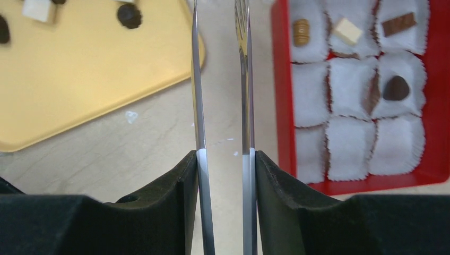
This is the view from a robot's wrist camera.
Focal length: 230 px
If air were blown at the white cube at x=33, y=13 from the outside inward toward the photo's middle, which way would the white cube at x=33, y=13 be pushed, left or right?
Right.

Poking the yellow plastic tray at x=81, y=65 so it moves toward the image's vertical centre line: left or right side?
Left.

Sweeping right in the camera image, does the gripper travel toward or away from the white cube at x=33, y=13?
Away from.

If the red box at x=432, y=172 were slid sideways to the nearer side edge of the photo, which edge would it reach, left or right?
Right.

